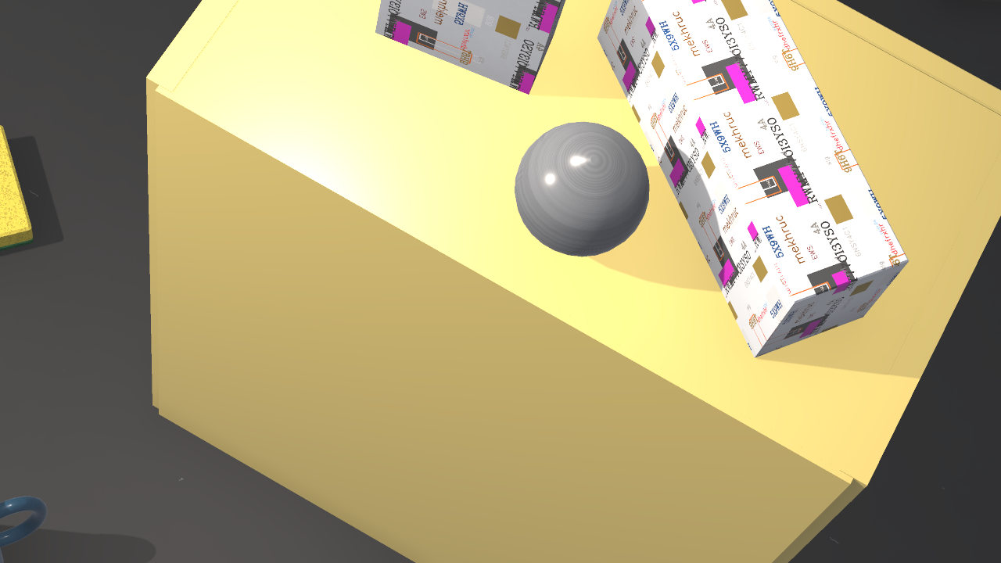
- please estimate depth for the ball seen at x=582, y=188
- It's about 1.019 metres away.
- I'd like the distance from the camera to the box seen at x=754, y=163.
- I'd estimate 1.024 metres.
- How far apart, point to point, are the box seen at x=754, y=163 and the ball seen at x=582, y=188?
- The distance is about 0.084 metres.
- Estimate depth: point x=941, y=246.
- Point x=941, y=246 sits about 1.107 metres away.
